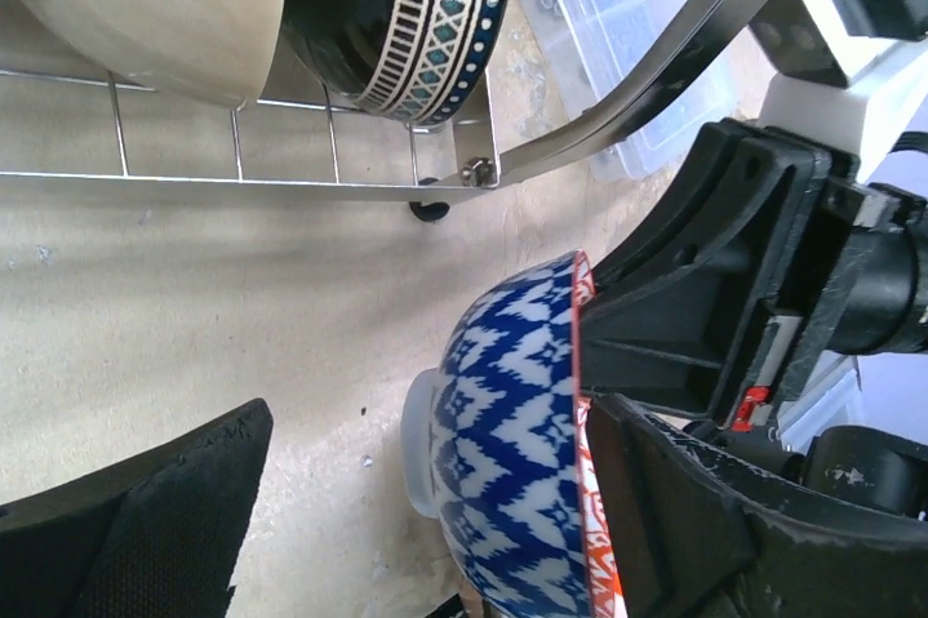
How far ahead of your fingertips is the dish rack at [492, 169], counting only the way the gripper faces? 12.8 cm more.
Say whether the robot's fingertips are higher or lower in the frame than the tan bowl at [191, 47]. In the frame, the robot's fingertips appear lower than the tan bowl at [191, 47].
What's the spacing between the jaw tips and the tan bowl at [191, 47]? 11.3 cm from the fingertips.
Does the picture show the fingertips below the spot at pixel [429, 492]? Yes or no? No.
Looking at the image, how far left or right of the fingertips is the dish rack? About 1.9 cm right.
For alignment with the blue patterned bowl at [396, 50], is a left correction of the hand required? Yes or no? yes
